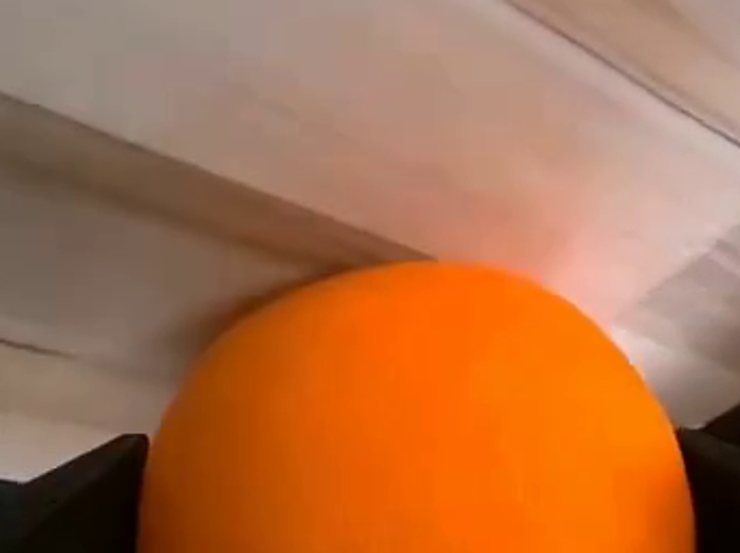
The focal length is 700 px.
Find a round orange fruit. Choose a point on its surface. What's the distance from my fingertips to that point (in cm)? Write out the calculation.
Where the fingertips would meet: at (416, 457), depth ≈ 10.9 cm
Round orange fruit: at (415, 486), depth ≈ 8.0 cm
Ahead = object depth - fingertip depth = 8.0 - 10.9 = -2.9 cm
Right of the fingertips ≈ -0.3 cm
Down from the fingertips ≈ -0.2 cm
Straight-line distance = √(ahead² + right² + down²) = √((-2.9)² + (-0.3)² + (-0.2)²) = 2.9 cm
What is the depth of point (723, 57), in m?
0.080
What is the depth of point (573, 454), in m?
0.083
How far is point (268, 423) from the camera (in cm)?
8.4
